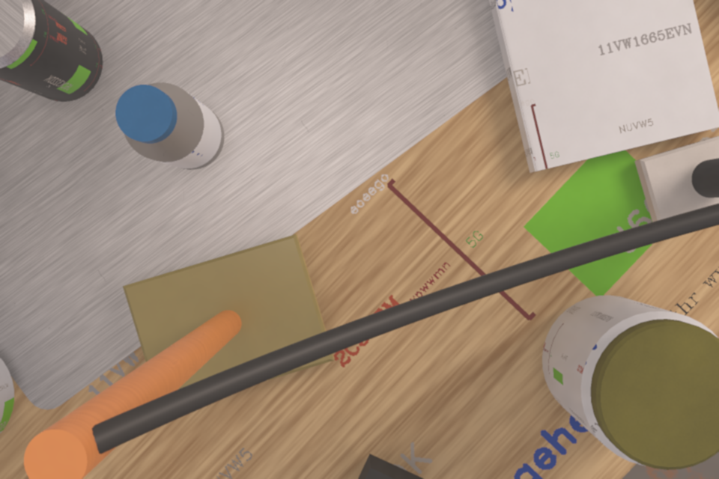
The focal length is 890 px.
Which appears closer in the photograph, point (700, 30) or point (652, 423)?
point (652, 423)

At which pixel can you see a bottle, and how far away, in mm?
(169, 126), 470 mm

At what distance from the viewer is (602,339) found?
495 mm

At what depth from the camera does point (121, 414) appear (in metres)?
0.278

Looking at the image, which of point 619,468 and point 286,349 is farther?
point 619,468

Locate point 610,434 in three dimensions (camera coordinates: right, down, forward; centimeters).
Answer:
(13.5, 10.5, 47.7)

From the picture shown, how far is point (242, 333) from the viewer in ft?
1.938

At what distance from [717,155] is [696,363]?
0.175 meters

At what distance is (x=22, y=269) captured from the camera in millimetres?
605

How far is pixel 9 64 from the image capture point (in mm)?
473

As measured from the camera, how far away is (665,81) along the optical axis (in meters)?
0.584

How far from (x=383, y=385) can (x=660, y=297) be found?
0.650 ft

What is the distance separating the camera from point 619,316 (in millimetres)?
507

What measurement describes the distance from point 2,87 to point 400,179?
10.87 inches

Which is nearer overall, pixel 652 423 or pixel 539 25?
pixel 652 423

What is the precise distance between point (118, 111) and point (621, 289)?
350 mm

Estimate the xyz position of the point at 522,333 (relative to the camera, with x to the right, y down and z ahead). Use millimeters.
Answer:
(111, 64, 607)

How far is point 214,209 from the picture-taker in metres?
0.604
